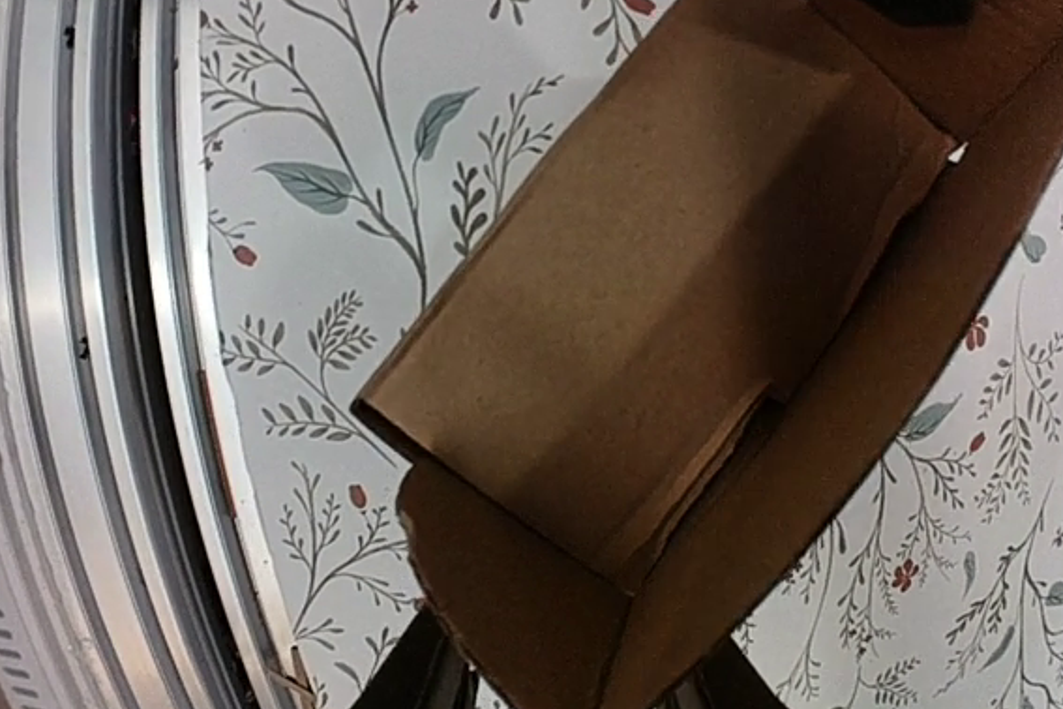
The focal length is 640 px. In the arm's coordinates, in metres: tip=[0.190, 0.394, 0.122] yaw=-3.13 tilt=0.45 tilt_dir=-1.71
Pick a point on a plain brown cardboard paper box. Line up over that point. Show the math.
Plain brown cardboard paper box: at (582, 653)
Going straight down, the gripper lands at: (561, 606)
Offset right in the image ≈ 0.002 m
Offset up in the image ≈ -0.005 m
Image right, in the arm's axes = (cos(yaw), sin(yaw)) = (cos(-3.13), sin(-3.13)) = (-1.000, -0.012)
Image up, in the arm's axes = (-sin(yaw), cos(yaw)) = (0.012, -1.000)
Move = offset right × image right + offset up × image up = 0.002 × (-1.000, -0.012) + (-0.005) × (0.012, -1.000) = (-0.002, 0.005) m
Goal = tip + move = (0.190, 0.394) + (-0.002, 0.005) = (0.188, 0.399) m
Distance to move = √((-0.002)² + 0.005²) = 0.005 m
Lined up before the move (within 0.02 m)? 0.005 < 0.02, so yes
